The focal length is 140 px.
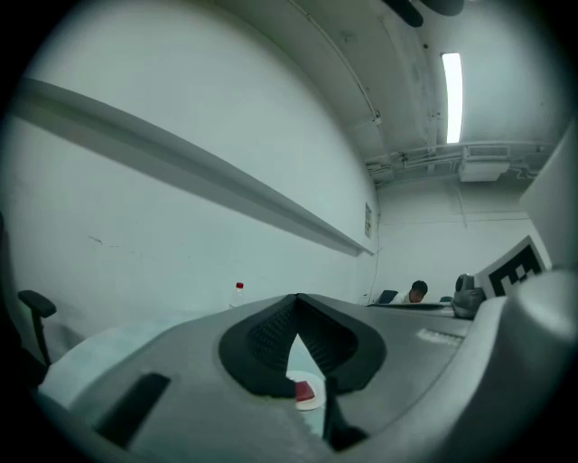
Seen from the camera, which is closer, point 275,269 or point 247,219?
point 247,219

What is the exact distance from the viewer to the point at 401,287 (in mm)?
1973

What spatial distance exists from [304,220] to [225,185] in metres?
0.718

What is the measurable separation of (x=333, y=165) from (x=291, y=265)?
1.098 m

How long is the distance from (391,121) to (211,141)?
247.1 centimetres

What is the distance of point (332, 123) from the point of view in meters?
1.408

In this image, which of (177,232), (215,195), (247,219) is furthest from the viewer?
(247,219)

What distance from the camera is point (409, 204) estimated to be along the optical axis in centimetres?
224.1

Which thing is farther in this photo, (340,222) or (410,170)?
(410,170)

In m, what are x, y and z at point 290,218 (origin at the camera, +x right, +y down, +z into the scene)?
(-0.010, -0.099, 1.088)

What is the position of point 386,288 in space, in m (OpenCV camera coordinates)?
(1.779, 1.088, 2.128)

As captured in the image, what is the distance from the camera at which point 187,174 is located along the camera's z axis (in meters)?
0.580

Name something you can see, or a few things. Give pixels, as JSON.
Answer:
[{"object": "plate", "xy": [313, 404]}]

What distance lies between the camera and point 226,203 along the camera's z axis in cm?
73.6

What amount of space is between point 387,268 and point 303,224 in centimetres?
215.8

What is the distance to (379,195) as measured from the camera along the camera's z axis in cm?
273.0

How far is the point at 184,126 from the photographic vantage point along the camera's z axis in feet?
1.382

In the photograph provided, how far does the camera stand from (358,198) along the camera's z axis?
1840 mm
